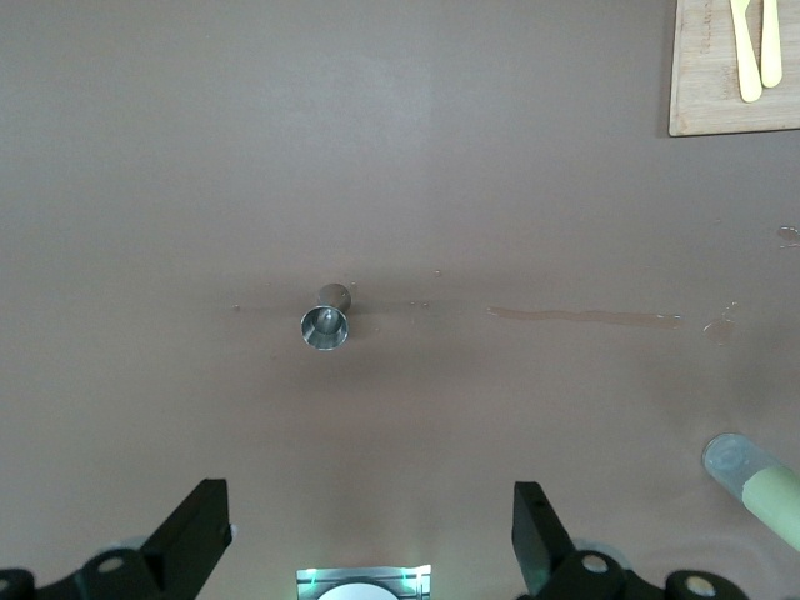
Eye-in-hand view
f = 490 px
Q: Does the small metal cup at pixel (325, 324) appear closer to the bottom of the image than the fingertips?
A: no
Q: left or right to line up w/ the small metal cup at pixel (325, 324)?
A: left
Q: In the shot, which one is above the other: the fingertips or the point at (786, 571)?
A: the fingertips
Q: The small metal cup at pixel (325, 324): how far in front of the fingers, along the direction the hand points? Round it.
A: about 15 in
